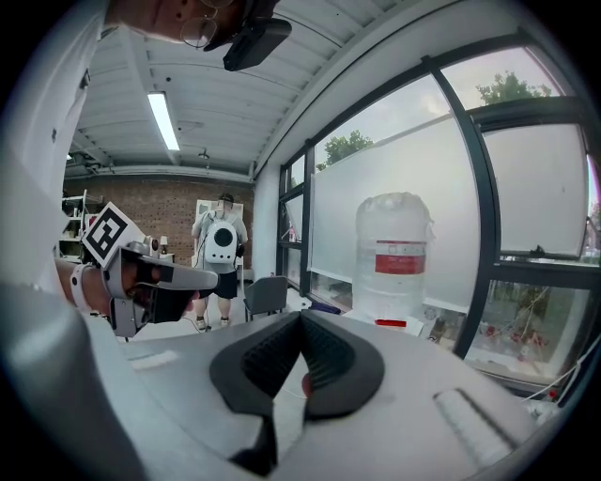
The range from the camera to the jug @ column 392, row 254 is 0.37 meters.
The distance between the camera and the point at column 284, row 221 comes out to 2.55 meters.
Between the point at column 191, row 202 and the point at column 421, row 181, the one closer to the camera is the point at column 421, row 181.
